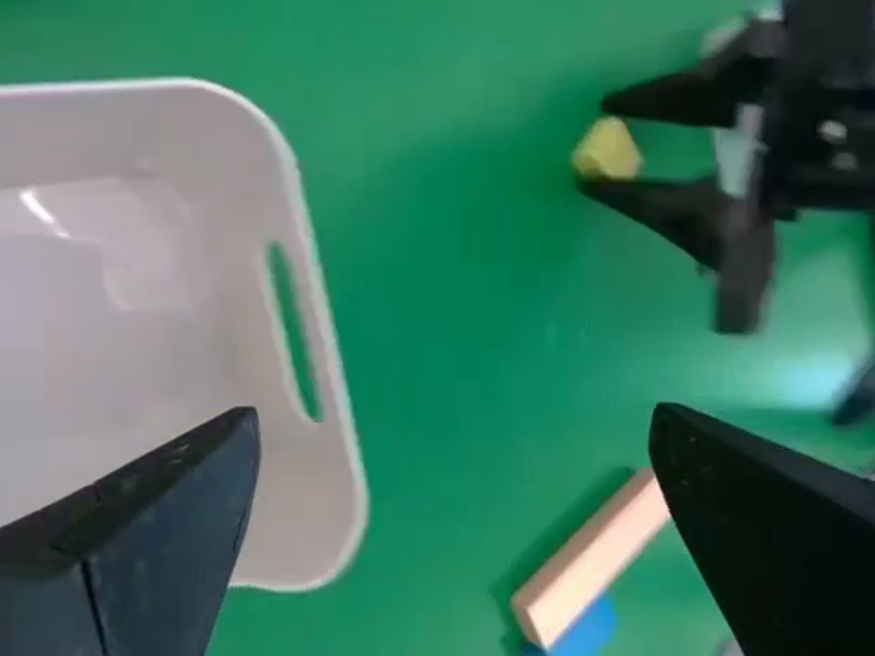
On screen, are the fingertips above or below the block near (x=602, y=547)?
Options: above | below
above
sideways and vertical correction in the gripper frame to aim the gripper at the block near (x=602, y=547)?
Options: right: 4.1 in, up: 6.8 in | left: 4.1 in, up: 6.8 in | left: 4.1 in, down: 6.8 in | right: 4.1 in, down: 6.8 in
right: 4.1 in, down: 6.8 in
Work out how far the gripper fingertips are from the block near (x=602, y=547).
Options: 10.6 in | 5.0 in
10.6 in
